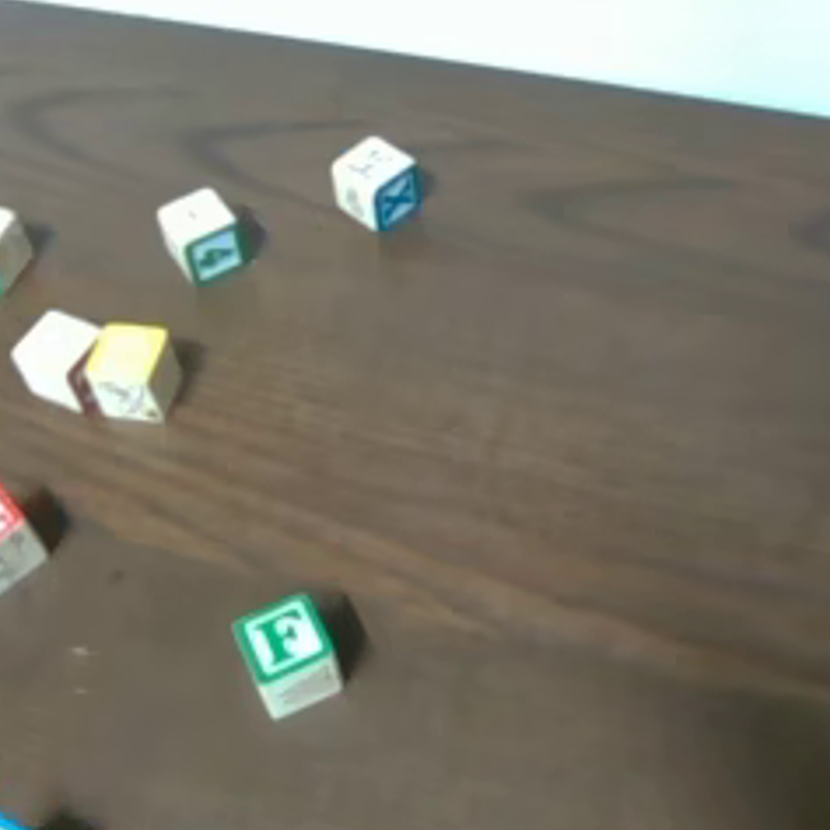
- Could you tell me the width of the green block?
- 3.3 centimetres
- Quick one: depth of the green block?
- 41.3 centimetres
